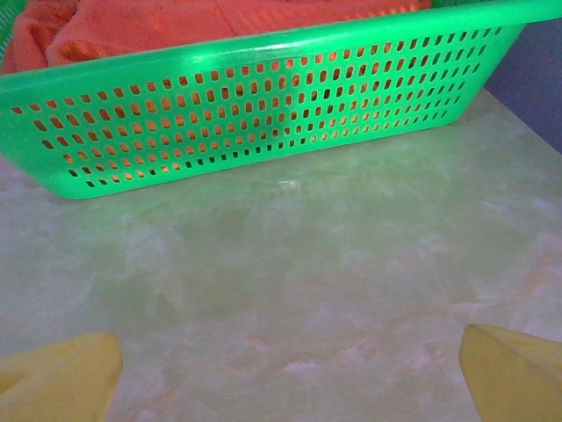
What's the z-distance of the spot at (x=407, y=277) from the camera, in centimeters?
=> It's about 17.6cm away.
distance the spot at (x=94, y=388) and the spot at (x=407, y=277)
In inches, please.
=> The distance is about 5.7in.
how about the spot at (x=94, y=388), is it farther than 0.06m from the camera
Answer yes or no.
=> Yes.
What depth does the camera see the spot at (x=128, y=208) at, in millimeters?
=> Estimated at 214mm.
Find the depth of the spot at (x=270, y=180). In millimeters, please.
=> About 226mm.
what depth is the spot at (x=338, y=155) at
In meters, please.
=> 0.240m.
